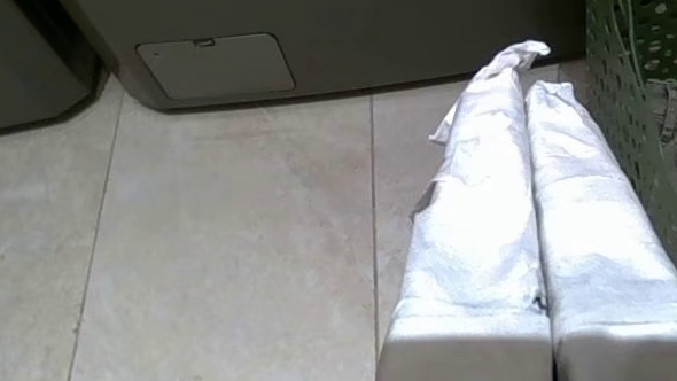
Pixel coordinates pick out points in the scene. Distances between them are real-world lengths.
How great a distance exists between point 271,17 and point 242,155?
0.670 ft

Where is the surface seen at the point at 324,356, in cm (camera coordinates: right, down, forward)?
(-1.2, 18.0, 83.5)

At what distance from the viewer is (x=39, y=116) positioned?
103.1 centimetres

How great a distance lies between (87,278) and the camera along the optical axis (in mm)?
938

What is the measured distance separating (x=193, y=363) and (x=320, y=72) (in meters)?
0.370

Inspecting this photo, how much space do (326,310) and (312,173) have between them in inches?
7.09

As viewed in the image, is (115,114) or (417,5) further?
(115,114)

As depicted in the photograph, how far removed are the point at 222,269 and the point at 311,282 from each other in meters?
0.110

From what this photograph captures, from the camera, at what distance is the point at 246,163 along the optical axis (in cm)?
97.3

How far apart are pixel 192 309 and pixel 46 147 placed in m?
0.326

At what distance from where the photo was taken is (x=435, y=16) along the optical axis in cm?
85.1

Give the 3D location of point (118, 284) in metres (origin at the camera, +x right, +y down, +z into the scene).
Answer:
(-0.252, 0.107, 0.926)

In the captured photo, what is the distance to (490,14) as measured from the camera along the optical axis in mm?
852

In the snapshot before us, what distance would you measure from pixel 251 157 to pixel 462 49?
302mm

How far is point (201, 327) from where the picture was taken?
88.0cm

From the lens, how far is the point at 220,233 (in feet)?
3.055

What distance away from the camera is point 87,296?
3.039ft

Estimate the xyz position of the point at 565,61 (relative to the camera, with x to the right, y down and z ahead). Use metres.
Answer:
(0.299, -0.171, 0.941)

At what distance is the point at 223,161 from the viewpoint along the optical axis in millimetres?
981
